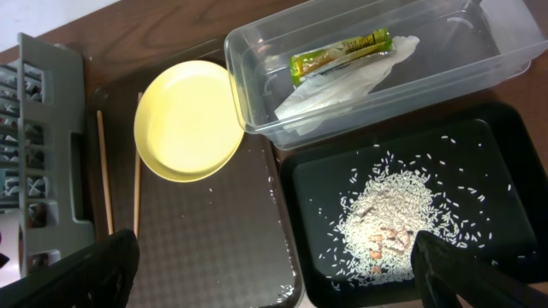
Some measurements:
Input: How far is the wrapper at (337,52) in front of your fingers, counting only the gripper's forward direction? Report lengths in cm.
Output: 31.6 cm
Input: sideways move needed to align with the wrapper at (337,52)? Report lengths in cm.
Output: 8.5 cm right
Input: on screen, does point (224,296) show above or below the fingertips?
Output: Below
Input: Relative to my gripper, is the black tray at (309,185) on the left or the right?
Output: Right
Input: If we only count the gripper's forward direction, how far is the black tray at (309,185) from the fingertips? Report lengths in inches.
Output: 9.8 in
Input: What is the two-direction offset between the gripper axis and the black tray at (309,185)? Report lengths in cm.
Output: 4.9 cm right, 12.3 cm down
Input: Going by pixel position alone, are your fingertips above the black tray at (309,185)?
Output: No
